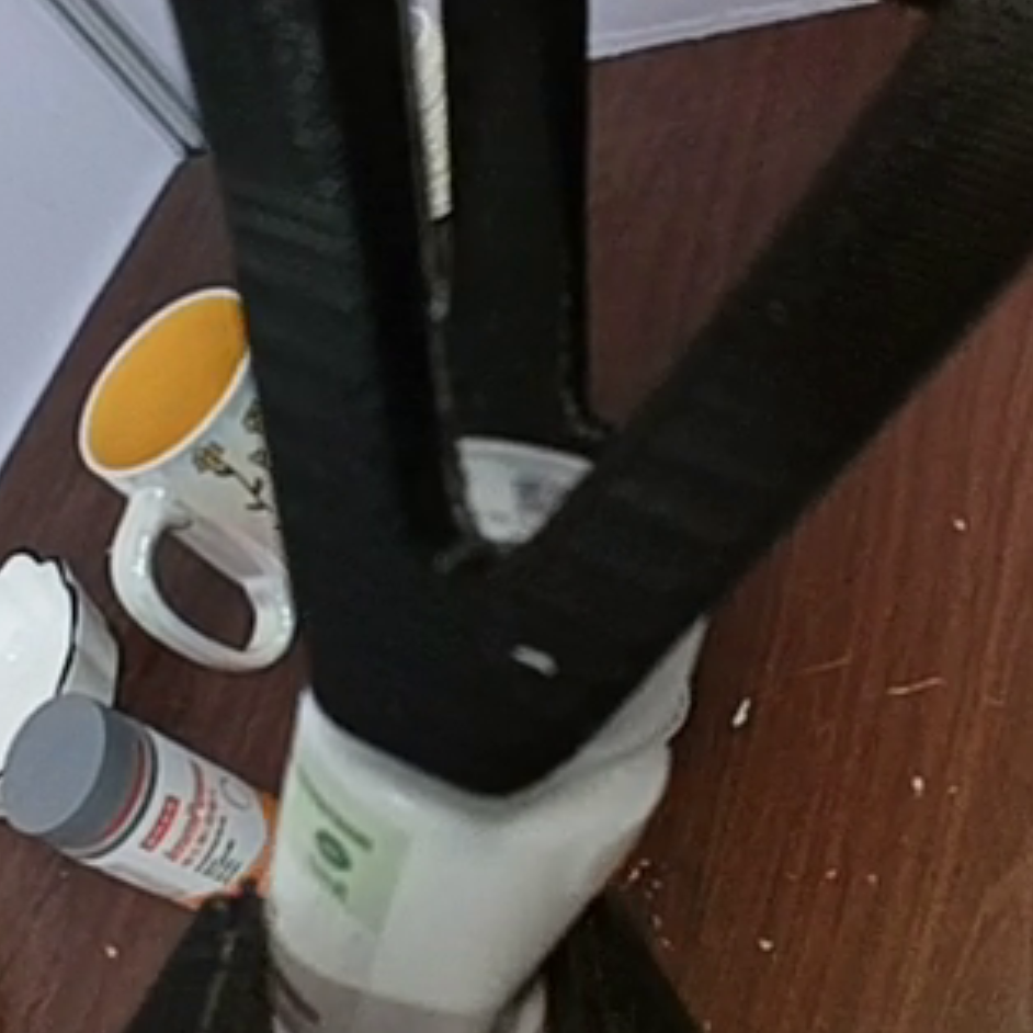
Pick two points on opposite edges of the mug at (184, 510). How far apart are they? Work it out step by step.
Physical size ≈ 14.1 cm
Opposite edges: (151, 319), (211, 666)
Size in the image = √((211 - 151)² + (666 - 319)²) = 352 px
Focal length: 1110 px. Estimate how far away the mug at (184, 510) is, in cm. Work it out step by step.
Distance from the camera = focal length · physical size / size in the image = 1110 · 14.1 / 352 = 44.5 cm
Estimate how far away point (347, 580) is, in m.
0.065
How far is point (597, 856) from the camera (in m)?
0.071
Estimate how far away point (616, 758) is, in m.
0.071
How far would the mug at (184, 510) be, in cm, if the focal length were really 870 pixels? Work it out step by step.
Distance from the camera = focal length · physical size / size in the image = 870 · 14.1 / 352 = 34.8 cm
